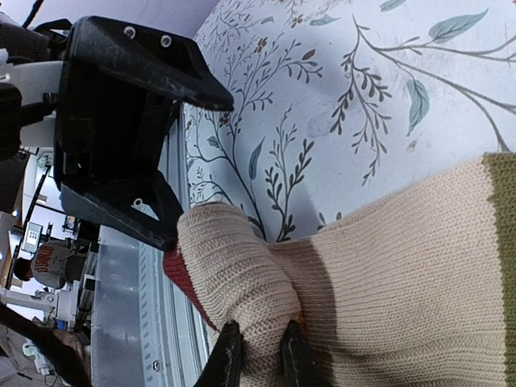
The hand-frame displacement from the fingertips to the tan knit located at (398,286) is 1.6 inches right, 1.2 inches up and 0.3 inches back.
